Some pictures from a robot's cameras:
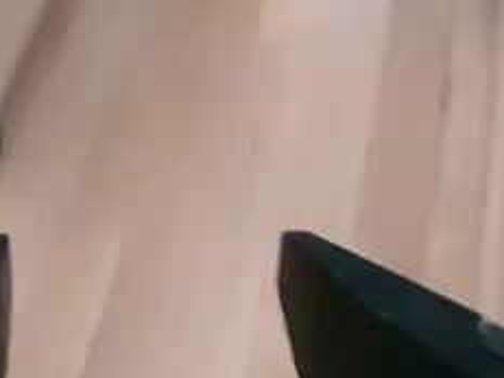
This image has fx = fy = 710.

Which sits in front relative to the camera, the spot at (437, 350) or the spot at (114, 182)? The spot at (437, 350).
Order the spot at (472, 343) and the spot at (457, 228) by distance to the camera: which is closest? The spot at (472, 343).
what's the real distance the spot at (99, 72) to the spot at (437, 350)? Approximately 469 millimeters.
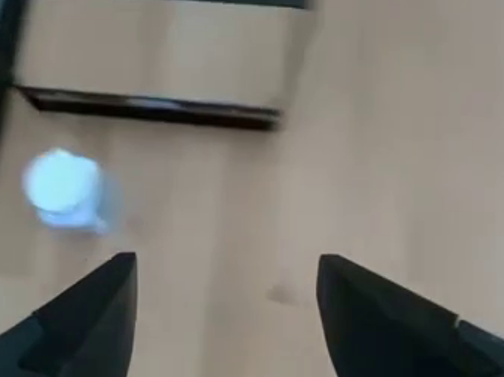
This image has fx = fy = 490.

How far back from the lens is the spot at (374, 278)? Approximately 92 millimeters.
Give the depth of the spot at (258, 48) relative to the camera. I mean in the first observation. Approximately 547 millimeters.
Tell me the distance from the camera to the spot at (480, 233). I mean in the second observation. Approximately 389 millimeters.
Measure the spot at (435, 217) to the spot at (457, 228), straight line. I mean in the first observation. Approximately 15 millimeters.
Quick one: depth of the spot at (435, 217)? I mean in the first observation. Approximately 510 millimeters.
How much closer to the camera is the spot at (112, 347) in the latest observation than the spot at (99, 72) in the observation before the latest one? 433 millimeters.
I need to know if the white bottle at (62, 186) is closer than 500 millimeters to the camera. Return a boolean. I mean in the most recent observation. True
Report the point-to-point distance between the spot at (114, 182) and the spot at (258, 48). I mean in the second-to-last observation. Approximately 158 millimeters.
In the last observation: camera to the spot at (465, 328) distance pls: Approximately 74 millimeters.
